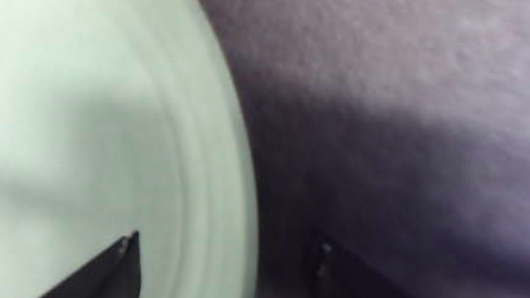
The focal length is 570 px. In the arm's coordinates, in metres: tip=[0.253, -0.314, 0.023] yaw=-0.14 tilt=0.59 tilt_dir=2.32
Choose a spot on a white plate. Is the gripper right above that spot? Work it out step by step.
White plate: pixel (27, 101)
Spot straight below the gripper: (223, 249)
Gap right in the picture ≈ -0.058 m
Gap up in the picture ≈ 0.036 m
Picture right, in the arm's axes = (cos(yaw), sin(yaw)) = (cos(-0.14), sin(-0.14)) = (0.990, -0.140)
Picture up, in the arm's axes = (-sin(yaw), cos(yaw)) = (0.140, 0.990)
Move = gap right × picture right + gap up × picture up = -0.058 × (0.990, -0.140) + 0.036 × (0.140, 0.990) = (-0.052, 0.044) m
Goal = tip + move = (0.253, -0.314) + (-0.052, 0.044) = (0.201, -0.270) m
Length of the move = √((-0.052)² + 0.044²) = 0.068 m
Lined up (within 0.02 m)? 0.068 ≥ 0.02, so no
